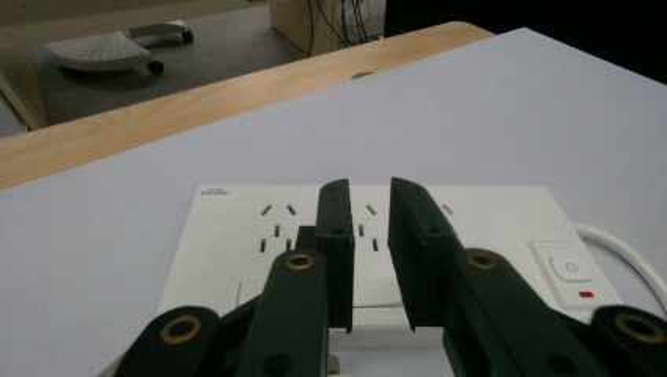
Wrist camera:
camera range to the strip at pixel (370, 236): 0.177 m
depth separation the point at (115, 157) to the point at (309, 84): 0.122 m
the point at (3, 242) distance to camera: 0.192 m
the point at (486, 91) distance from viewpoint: 0.331 m
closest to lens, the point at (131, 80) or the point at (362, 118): the point at (362, 118)
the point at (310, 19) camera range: 1.495 m
